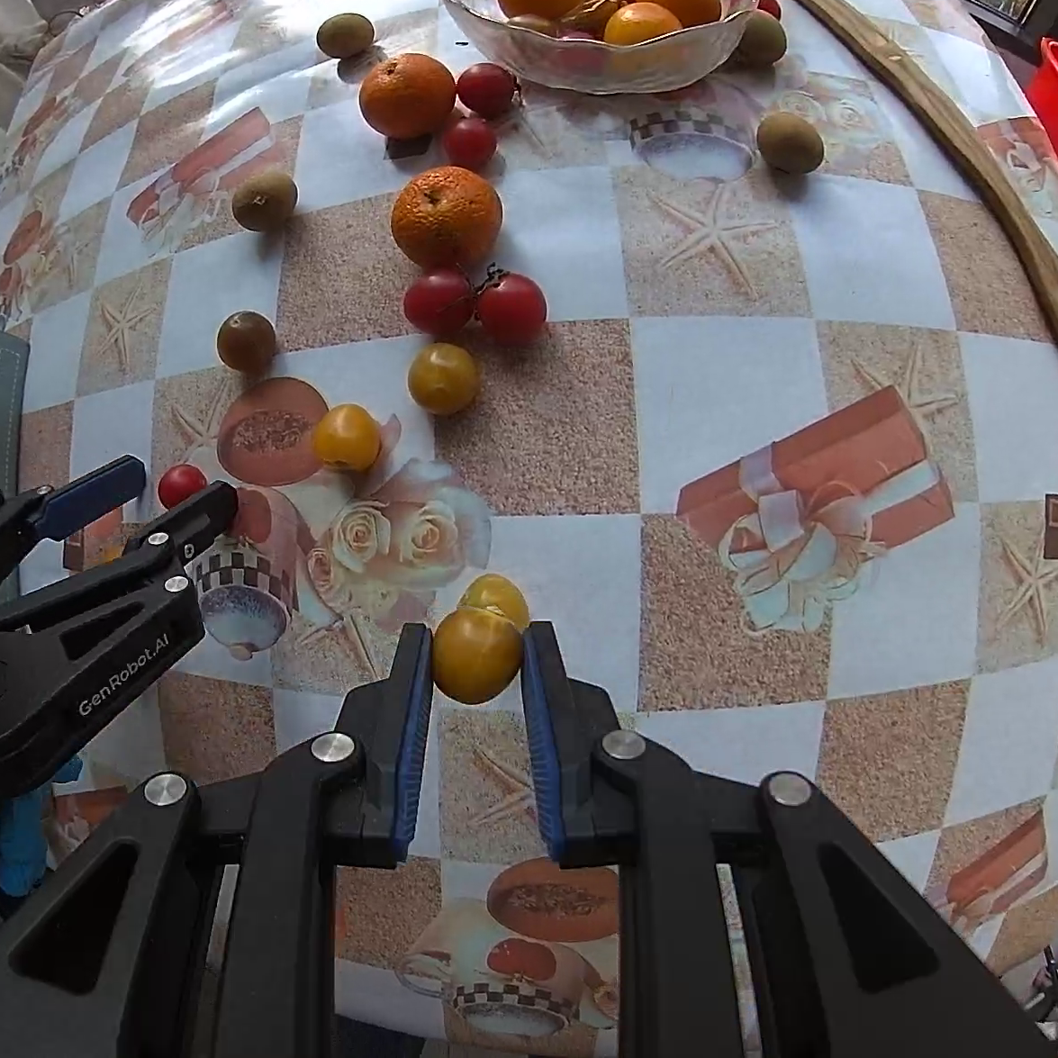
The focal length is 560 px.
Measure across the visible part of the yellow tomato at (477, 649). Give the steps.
Actual size ≈ 2.1 cm
Edge pixels: (477, 608), (477, 703)
Size in pixels = 703 - 608 = 95 px
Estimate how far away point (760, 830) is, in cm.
5.7
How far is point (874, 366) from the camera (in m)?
0.148
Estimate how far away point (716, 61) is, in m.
0.138
